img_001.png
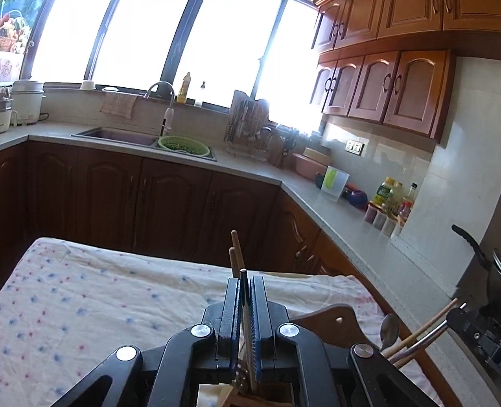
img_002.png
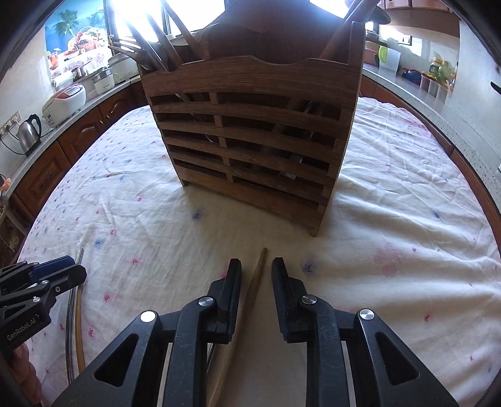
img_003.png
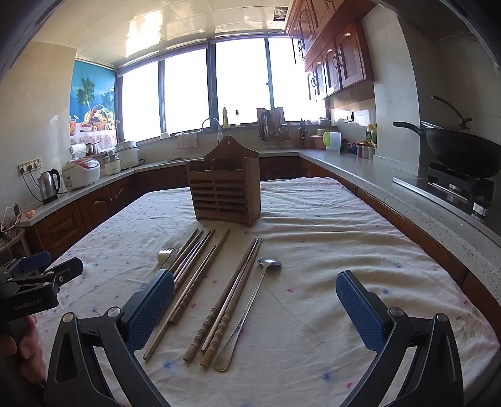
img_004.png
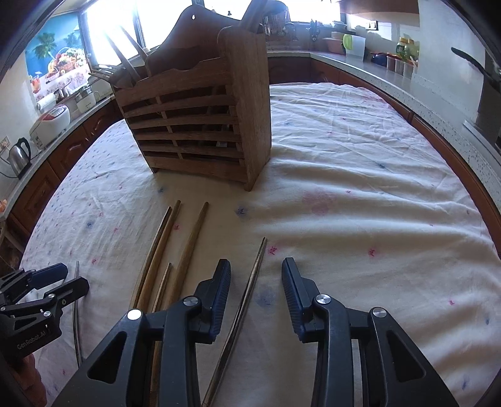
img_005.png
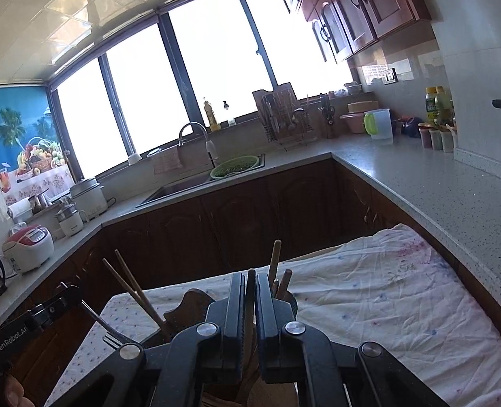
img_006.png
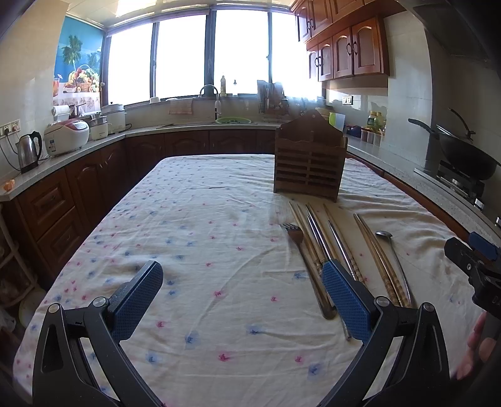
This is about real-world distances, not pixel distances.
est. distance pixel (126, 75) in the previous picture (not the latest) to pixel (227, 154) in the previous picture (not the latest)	1186 millimetres
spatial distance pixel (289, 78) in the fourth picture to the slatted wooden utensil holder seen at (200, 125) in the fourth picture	1133 millimetres
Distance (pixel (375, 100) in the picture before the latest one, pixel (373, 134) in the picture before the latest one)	775 millimetres
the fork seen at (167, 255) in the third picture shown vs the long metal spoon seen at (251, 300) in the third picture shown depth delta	82 millimetres
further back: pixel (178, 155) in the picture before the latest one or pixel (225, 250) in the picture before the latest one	pixel (178, 155) in the picture before the latest one
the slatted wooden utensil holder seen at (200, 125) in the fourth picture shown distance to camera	141 millimetres
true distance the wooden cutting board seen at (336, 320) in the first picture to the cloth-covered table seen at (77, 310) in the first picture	343 millimetres
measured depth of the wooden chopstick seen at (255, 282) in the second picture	119 millimetres
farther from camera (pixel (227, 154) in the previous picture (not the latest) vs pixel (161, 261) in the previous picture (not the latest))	pixel (227, 154) in the previous picture (not the latest)
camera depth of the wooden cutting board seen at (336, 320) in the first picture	188 millimetres
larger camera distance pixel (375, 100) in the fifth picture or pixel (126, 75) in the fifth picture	pixel (126, 75) in the fifth picture
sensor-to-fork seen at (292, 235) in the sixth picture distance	273 millimetres
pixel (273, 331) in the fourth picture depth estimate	99 millimetres
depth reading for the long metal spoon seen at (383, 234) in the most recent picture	261 millimetres
